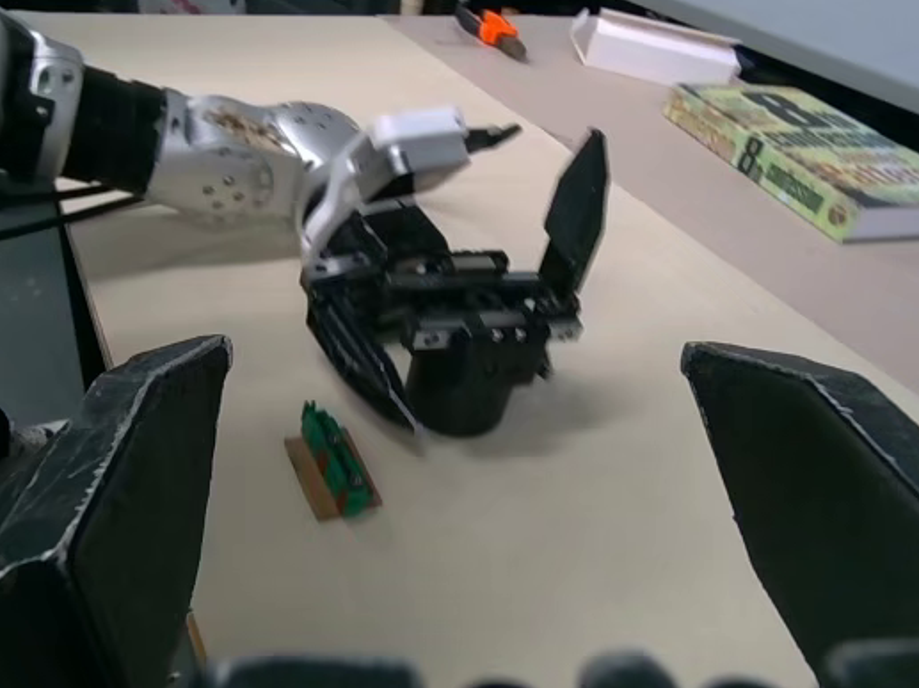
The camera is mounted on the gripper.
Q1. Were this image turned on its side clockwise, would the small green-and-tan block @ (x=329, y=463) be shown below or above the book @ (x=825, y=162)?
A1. above

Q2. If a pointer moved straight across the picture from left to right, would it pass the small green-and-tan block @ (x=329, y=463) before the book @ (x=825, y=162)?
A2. yes

